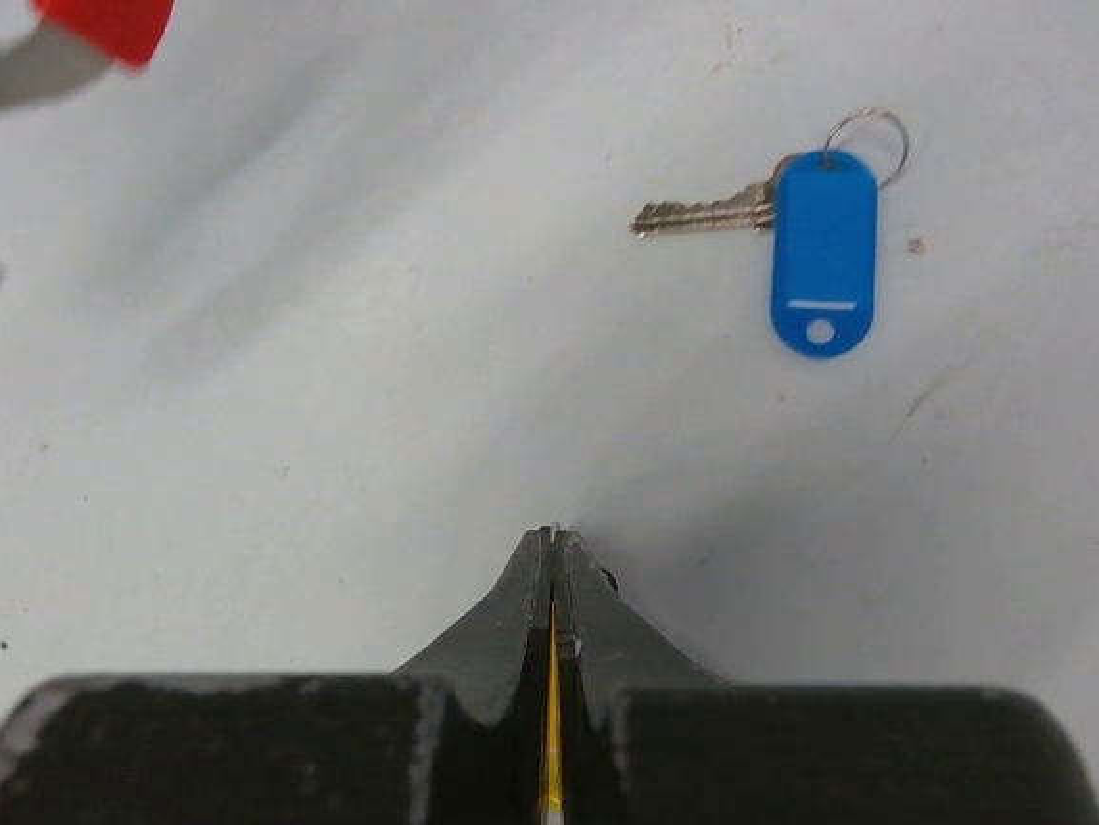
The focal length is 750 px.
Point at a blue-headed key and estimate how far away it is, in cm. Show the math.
Location: (825, 244)
Edges: (820, 358), (828, 150)
Size in pixels = sqrt((828 - 820)**2 + (358 - 150)**2) = 208 px
Actual size ~ 4.8 cm
Depth = focal length * actual size / size in pixels = 750 * 4.8 / 208 = 17.3 cm
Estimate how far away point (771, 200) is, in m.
0.174
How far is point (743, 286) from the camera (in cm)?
17.2
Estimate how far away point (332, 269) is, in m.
0.187
